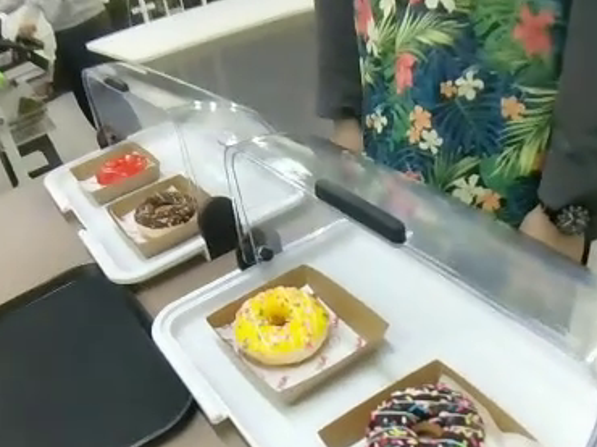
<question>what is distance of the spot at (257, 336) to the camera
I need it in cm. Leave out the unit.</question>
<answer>54.1</answer>
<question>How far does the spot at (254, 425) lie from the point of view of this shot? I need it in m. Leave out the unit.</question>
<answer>0.492</answer>
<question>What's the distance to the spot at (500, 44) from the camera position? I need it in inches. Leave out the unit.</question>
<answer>22.9</answer>
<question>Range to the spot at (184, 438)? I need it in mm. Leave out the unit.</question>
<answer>495</answer>
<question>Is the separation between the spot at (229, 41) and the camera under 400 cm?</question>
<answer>Yes</answer>
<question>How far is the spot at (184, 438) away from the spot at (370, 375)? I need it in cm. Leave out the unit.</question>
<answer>18.1</answer>
